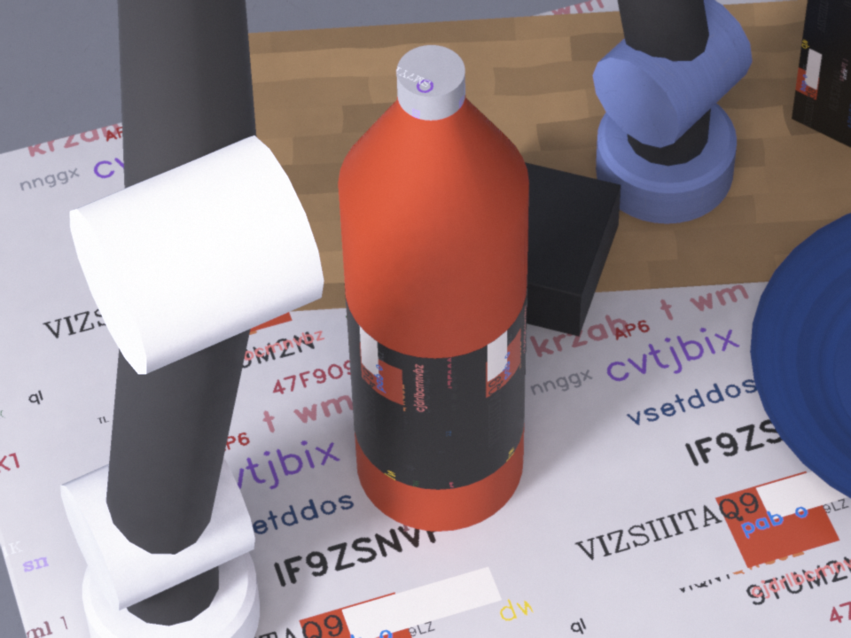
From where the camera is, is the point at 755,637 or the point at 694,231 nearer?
the point at 755,637

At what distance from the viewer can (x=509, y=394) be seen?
55.64 inches

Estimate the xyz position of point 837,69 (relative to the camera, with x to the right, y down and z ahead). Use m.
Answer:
(0.228, -0.138, 1.585)

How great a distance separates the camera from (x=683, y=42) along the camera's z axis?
59.29 inches

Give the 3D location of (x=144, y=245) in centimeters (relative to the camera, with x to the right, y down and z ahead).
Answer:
(-10.0, -2.6, 102.1)

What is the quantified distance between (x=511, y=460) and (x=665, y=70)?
0.733 feet

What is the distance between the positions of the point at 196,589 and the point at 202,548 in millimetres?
46

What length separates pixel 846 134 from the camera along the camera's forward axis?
5.314 ft

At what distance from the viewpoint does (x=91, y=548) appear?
136.2cm

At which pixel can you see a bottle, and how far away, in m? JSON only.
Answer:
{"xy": [436, 301], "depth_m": 1.321}

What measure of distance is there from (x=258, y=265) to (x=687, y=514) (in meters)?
0.509

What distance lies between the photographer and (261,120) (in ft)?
5.401

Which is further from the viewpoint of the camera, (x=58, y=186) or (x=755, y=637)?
(x=58, y=186)

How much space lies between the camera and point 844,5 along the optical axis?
5.065 ft

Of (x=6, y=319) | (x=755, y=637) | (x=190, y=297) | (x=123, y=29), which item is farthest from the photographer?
(x=6, y=319)

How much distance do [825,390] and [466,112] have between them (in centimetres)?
33.9

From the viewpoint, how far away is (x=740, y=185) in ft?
5.289

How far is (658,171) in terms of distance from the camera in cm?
157.4
